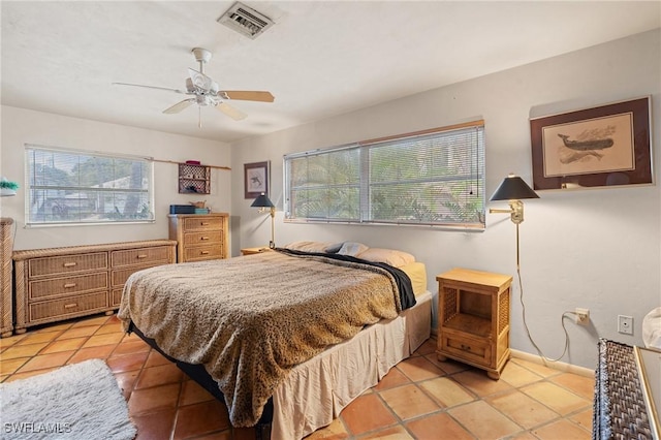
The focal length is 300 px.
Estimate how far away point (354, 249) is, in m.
3.197
